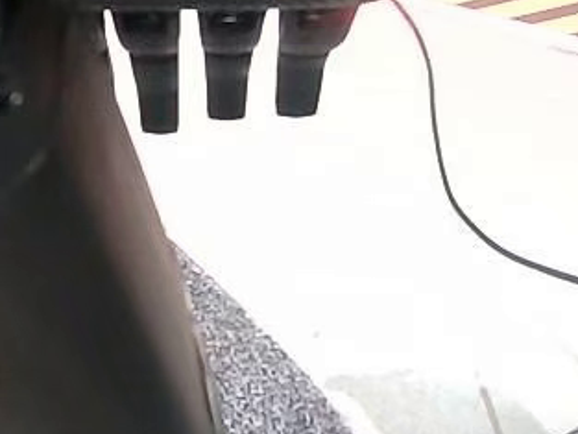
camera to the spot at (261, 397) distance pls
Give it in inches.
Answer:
20.4
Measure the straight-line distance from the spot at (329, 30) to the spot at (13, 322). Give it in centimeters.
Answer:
9.1
